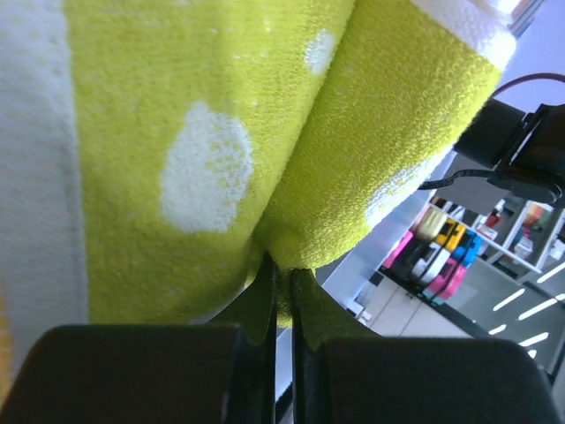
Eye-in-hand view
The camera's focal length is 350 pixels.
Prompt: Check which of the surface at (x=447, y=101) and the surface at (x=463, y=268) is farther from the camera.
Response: the surface at (x=463, y=268)

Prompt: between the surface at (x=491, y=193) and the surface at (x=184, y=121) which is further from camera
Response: the surface at (x=491, y=193)

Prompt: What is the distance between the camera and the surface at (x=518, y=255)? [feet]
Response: around 12.0 feet

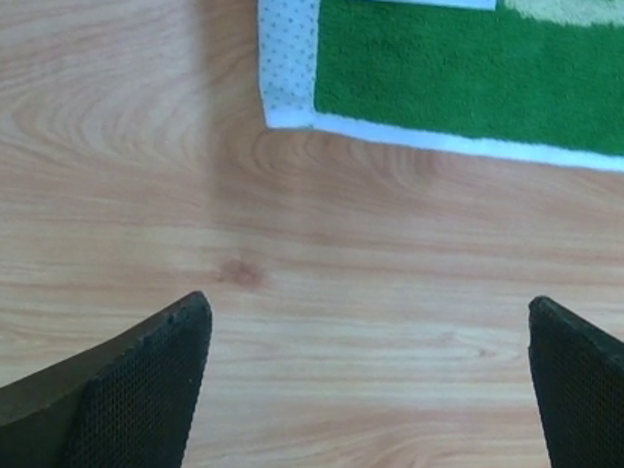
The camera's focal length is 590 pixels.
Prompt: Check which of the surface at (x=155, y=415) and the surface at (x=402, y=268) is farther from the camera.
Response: the surface at (x=402, y=268)

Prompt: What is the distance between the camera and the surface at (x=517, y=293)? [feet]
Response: around 0.7 feet

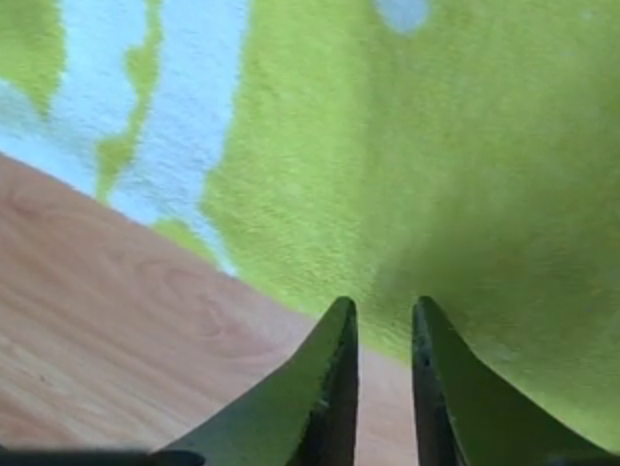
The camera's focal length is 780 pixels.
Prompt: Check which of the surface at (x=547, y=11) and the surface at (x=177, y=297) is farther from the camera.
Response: the surface at (x=177, y=297)

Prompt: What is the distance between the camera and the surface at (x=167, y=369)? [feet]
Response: around 0.8 feet

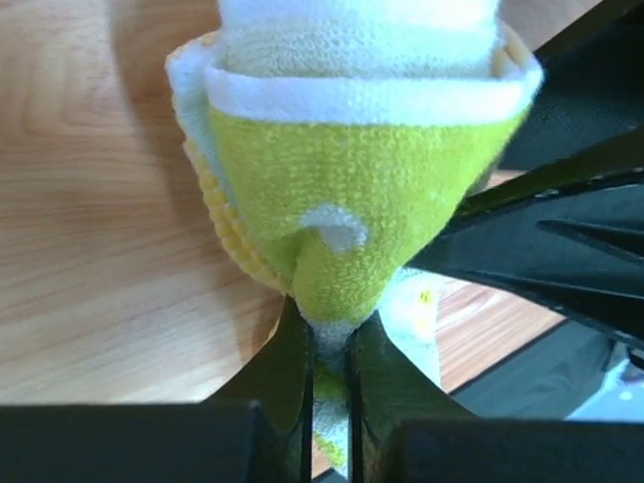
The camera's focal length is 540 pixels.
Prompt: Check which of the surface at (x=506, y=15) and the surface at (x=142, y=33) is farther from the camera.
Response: the surface at (x=506, y=15)

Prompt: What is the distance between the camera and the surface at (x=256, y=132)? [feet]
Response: around 0.3 feet

